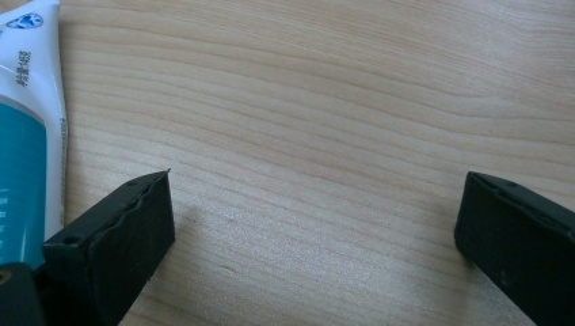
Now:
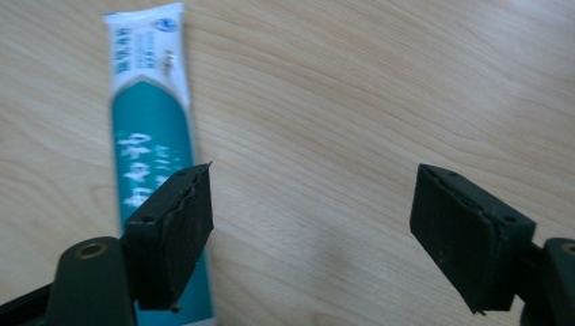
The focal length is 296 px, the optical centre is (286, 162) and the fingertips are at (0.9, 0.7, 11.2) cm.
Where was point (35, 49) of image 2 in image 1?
out of view
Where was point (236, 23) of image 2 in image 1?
[138, 10]
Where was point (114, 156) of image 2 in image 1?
out of view
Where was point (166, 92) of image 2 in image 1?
[12, 107]
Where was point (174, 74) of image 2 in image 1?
[34, 81]
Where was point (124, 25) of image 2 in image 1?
out of view
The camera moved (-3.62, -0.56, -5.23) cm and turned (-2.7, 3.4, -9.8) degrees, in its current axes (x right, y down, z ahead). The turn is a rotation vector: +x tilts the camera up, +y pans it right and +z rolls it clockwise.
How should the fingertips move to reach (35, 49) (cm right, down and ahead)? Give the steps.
In image 1: out of view, so can't triangulate
Depth ≈ 16.7 cm
Right of the camera = (x - centre x) × depth / focal length = (35 - 286) × 16.7 / 296 = -14.2 cm
Down from the camera = (y - centre y) × depth / focal length = (49 - 162) × 16.7 / 296 = -6.4 cm
From the fingertips = (right, down, depth) - fingertips = (-14.2, -6.4, 16.7) - (0.9, 0.7, 11.2) = (-15.1, -7.1, 5.5) cm
Between the fingers? no
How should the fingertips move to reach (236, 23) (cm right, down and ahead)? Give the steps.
In image 1: (138, 10)
Lens distortion: small
Without the rotation = (138, 10) rotated by (2.7, -3.4, 9.8) degrees = (142, -39)
Shift in x = 142 - 236 = -94 px
Pixels from centre = 142 - 286 = -144 px
Depth = (focal length × move right - pixels from centre × move ahead) / shift = (296 × (-3.62) - (-144) × (-5.23)) / (-94) = (-1071.52 - 753.12) / (-94) = -1824.64 / (-94) = 19.4 cm
Right of the camera = (x - centre x) × depth / focal length = (236 - 286) × 19.4 / 296 = -3.3 cm
Down from the camera = (y - centre y) × depth / focal length = (23 - 162) × 19.4 / 296 = -9.1 cm
From the fingertips = (right, down, depth) - fingertips = (-3.3, -9.1, 19.4) - (0.9, 0.7, 11.2) = (-4.2, -9.8, 8.2) cm
Between the fingers? no
